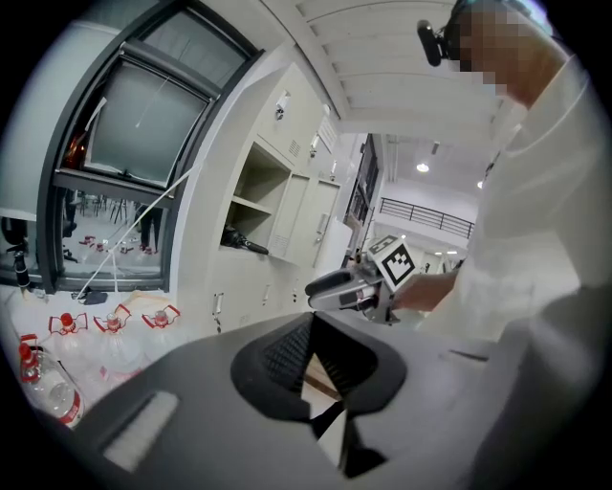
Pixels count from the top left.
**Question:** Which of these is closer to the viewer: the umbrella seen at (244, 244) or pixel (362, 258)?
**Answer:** pixel (362, 258)

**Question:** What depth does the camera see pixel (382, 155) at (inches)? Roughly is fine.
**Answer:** 180

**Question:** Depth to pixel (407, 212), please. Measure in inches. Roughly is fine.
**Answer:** 221

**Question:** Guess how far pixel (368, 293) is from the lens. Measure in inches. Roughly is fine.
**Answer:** 9

